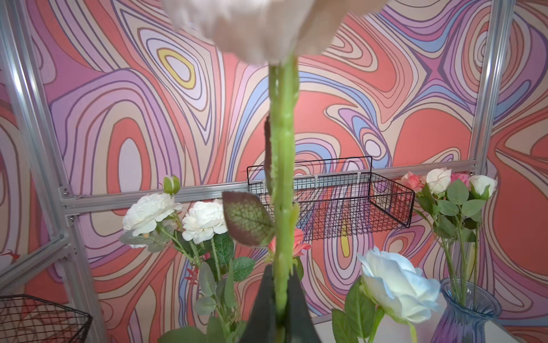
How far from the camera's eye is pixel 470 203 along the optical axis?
1.556 ft

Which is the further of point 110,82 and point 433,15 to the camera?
point 433,15

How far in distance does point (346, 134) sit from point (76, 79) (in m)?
0.689

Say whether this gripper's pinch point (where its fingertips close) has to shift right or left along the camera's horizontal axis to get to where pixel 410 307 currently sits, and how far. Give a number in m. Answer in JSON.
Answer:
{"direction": "right", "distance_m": 0.127}

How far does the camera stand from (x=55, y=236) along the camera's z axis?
0.440 meters

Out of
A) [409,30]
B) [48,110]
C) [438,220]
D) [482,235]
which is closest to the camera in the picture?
[48,110]

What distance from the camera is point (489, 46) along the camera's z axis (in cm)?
59.3

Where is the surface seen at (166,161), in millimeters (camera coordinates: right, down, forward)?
(-288, -17, 501)

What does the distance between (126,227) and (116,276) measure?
0.426m

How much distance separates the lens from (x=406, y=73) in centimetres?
58.6

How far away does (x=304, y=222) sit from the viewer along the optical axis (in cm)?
61.2

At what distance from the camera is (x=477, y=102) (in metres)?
0.631

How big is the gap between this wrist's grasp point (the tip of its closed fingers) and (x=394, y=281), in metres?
0.155

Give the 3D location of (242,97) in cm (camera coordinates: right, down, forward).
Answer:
(-9.1, -17.9, 51.6)

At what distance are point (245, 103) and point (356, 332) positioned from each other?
488 millimetres

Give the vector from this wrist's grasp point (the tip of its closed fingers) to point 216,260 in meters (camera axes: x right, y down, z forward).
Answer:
(-0.084, 0.072, 0.180)

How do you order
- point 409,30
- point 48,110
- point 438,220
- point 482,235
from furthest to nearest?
point 482,235 → point 409,30 → point 438,220 → point 48,110

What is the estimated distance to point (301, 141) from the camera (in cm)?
56.9

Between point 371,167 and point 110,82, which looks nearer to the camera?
point 110,82

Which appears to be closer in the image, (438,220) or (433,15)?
(438,220)

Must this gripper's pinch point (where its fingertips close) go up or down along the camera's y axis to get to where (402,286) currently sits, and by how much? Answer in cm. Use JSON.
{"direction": "down", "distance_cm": 5.4}

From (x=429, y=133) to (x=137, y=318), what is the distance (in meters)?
1.045

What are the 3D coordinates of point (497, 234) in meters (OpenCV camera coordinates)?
(0.727, 0.203, 0.628)

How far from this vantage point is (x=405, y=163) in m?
0.638

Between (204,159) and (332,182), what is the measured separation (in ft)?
1.192

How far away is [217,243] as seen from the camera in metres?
0.278

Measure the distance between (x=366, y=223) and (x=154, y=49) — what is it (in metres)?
0.770
